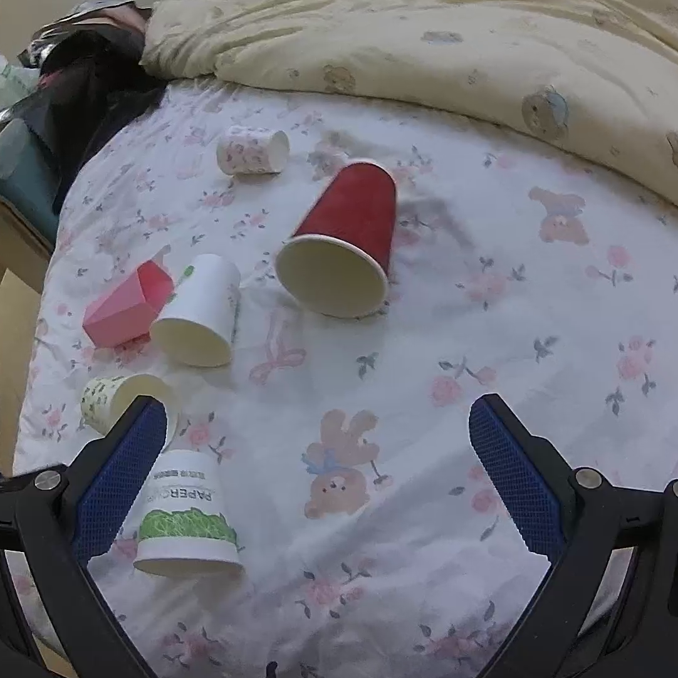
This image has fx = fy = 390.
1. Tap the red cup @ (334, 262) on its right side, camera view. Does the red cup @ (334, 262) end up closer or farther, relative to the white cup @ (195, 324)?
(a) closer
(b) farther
a
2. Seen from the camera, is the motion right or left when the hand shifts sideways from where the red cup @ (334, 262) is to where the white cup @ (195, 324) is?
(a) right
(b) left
b
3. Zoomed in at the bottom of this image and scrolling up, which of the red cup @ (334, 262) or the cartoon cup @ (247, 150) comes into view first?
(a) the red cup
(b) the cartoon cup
a
